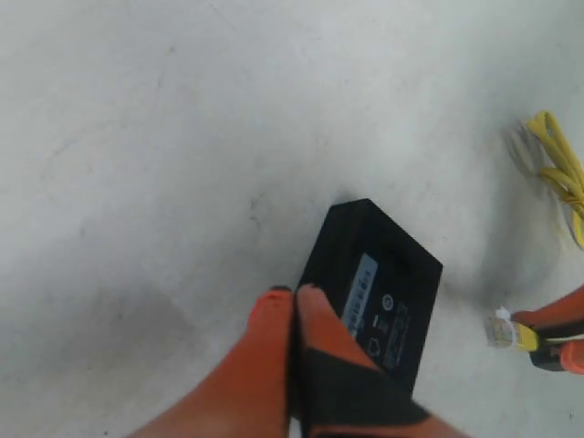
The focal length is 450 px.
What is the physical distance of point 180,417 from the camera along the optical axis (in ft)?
0.204

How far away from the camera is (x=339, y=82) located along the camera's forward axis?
0.681ft

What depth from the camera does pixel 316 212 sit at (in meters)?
0.186

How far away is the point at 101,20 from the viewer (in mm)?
144

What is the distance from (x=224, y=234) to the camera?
15.8cm

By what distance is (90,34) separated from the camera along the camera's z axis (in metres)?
0.141

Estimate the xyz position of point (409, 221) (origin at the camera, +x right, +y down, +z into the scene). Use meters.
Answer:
(0.059, 0.011, 0.223)

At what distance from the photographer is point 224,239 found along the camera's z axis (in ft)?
0.518

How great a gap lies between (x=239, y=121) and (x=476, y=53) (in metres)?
0.194

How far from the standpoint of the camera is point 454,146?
25.8cm

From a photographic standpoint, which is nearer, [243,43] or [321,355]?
[321,355]

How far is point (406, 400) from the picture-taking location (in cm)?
7.0

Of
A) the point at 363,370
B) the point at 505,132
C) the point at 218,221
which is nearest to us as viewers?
the point at 363,370

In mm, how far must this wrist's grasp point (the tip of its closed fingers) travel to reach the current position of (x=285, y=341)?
32

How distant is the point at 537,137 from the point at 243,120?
241 mm

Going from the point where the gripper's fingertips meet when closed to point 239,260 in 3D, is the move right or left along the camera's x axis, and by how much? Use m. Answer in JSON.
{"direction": "left", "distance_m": 0.020}

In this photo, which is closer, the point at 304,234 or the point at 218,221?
the point at 218,221

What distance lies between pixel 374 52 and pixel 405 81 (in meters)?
0.025

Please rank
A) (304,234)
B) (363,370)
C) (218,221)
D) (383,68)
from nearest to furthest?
(363,370) < (218,221) < (304,234) < (383,68)

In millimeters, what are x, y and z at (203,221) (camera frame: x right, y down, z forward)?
(-30, 8, 154)

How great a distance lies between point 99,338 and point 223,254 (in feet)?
0.151

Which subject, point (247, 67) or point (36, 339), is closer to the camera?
point (36, 339)

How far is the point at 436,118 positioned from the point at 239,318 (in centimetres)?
16.2

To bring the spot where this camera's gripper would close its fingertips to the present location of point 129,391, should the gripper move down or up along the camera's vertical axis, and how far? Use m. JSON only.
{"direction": "down", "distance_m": 0.024}

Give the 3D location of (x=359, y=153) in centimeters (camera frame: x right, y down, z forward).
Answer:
(3.2, -2.1, 20.8)

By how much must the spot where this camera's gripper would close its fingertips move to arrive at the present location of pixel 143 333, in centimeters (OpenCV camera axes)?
(-4.6, 0.9, 1.7)
